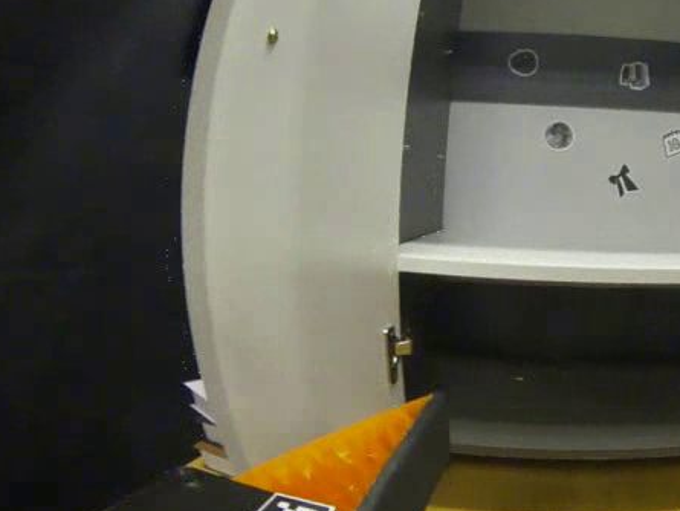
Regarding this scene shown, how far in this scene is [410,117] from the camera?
0.46 m

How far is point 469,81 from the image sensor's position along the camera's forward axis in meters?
0.61

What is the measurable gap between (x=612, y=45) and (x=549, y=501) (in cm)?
67.3

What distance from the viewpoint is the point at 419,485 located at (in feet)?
0.42

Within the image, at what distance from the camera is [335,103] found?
0.946ft

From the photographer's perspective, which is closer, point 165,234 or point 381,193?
point 381,193

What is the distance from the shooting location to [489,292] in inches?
25.53

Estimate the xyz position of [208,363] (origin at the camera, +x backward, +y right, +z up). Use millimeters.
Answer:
(-214, -64, -54)

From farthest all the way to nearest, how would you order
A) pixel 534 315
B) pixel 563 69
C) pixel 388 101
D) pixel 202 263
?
pixel 534 315
pixel 563 69
pixel 388 101
pixel 202 263

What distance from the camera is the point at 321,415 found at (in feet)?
0.96

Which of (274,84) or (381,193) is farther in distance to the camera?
(381,193)

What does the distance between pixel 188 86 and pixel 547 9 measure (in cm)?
67.8

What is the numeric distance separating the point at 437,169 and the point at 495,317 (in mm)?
246

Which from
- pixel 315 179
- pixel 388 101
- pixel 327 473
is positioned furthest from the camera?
pixel 388 101

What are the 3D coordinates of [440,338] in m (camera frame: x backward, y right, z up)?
(-0.696, 0.140, -0.138)

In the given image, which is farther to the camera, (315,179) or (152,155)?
(152,155)

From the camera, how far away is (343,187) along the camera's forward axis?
1.032ft

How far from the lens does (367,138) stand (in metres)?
0.34

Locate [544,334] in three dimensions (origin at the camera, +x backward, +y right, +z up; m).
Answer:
(-0.630, 0.274, -0.130)

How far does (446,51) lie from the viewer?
1.852 feet

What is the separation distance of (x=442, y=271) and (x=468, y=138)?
1.031ft

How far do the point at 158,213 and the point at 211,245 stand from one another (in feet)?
2.42

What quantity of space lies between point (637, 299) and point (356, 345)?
1.431 ft
